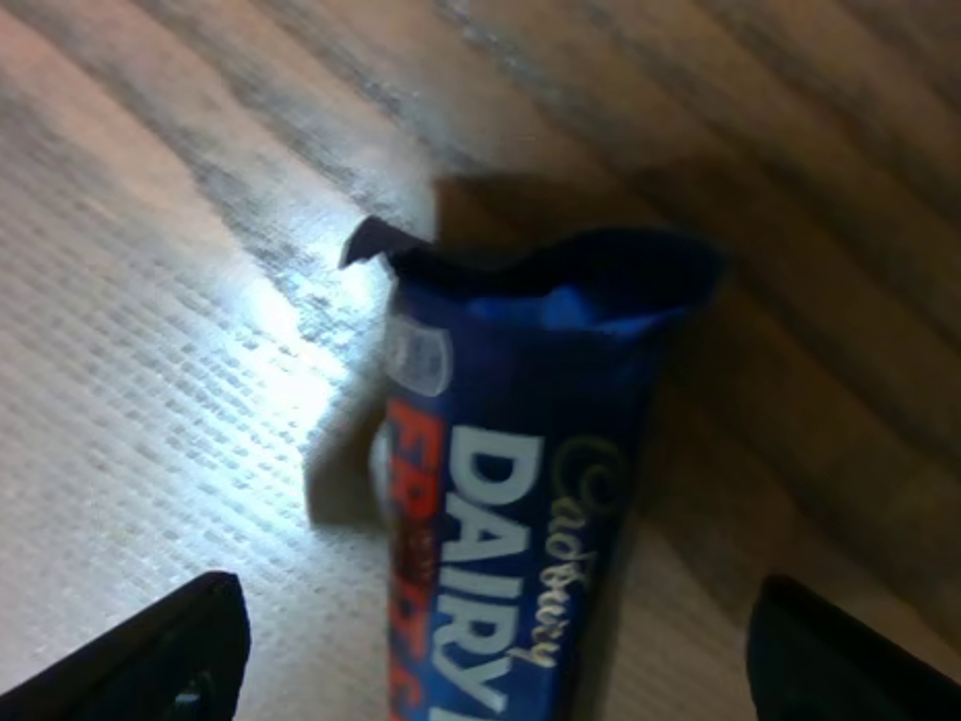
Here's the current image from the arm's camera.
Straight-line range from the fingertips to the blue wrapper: 4.5 centimetres.
